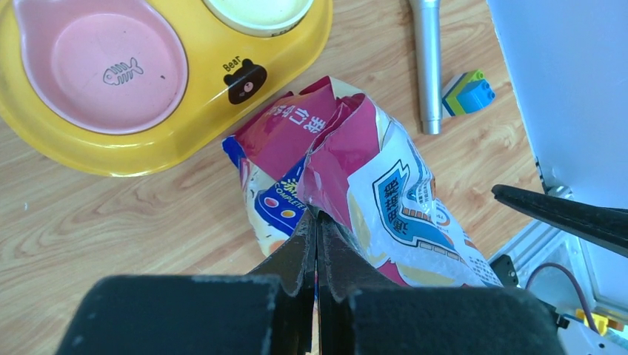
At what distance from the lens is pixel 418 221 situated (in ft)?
0.72

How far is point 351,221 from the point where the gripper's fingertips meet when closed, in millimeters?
20

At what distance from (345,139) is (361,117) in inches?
0.58

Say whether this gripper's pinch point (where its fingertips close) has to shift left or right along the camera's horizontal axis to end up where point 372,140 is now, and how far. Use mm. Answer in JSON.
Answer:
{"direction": "right", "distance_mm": 29}

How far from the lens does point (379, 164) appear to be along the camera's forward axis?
17.5 centimetres

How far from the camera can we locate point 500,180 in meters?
0.56

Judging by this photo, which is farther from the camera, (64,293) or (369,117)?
(64,293)

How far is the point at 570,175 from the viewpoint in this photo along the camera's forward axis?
62.7 centimetres

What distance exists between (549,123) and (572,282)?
1.103 feet

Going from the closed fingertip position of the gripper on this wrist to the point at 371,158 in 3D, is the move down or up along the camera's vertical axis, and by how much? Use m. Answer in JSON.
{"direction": "up", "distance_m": 0.029}

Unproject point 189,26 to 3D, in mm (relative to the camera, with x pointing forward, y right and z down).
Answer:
(311, -128, -152)

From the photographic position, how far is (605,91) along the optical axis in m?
0.51

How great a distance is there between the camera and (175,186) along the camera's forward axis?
356 millimetres

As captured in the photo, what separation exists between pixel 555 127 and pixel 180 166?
2.149 feet

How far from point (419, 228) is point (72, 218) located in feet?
1.10

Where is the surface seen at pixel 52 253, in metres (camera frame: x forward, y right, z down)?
(0.316, -0.267, 0.073)

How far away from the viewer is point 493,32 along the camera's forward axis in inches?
20.80

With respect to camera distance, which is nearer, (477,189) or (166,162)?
(166,162)

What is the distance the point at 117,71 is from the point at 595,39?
2.142 feet

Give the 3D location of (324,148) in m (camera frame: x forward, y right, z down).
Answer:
(0.145, 0.002, -0.015)

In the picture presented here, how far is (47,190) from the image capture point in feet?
1.02

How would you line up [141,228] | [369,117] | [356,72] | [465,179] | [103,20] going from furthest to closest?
[465,179] → [356,72] → [141,228] → [103,20] → [369,117]

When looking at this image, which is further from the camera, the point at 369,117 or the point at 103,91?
the point at 103,91

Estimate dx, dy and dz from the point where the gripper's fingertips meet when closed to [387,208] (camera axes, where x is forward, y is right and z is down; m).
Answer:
(0.048, 0.043, 0.000)

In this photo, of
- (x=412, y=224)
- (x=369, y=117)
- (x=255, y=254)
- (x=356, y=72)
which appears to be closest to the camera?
(x=369, y=117)

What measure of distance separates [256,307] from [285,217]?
209mm

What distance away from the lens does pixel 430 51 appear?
442 mm
